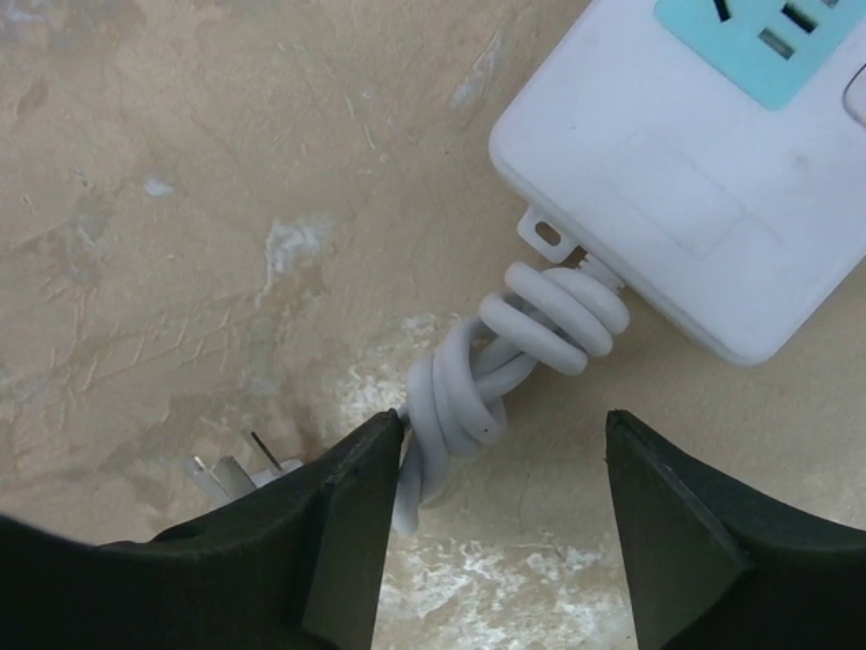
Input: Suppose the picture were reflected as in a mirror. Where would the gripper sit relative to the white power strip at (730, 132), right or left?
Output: right
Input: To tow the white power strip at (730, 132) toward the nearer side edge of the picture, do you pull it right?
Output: yes
